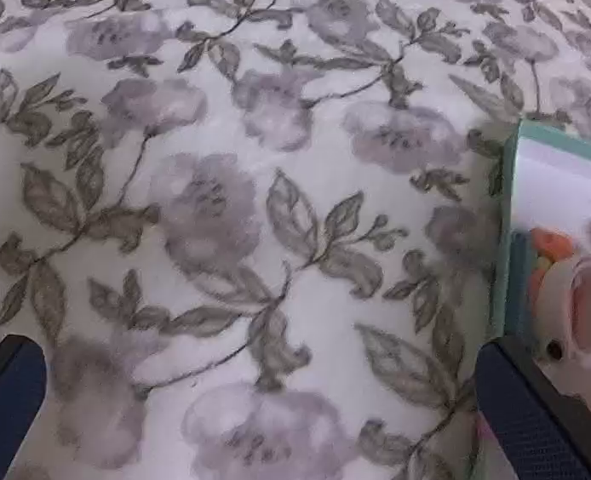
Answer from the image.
> Identify whichever of the tray at [507, 204] and the surface at [287, 442] lies farther from the camera.
the tray at [507, 204]
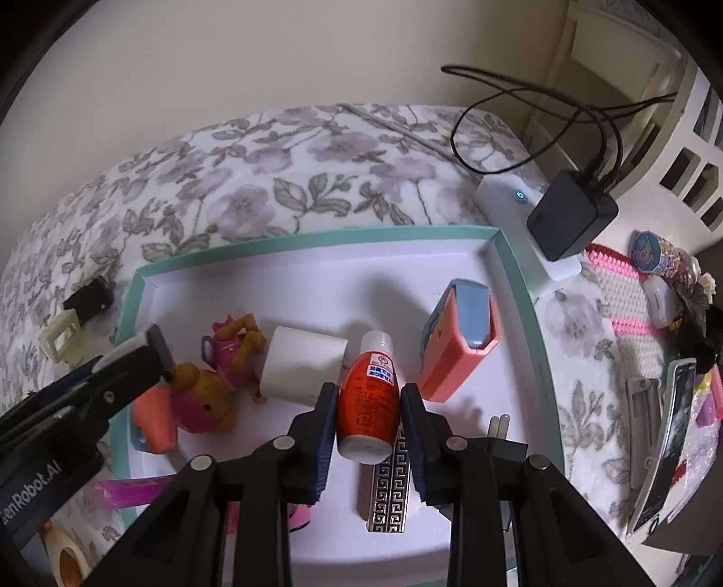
> Identify whichever of the red bottle at [368, 401] and the surface at [535, 375] lies farther from the camera.
the surface at [535, 375]
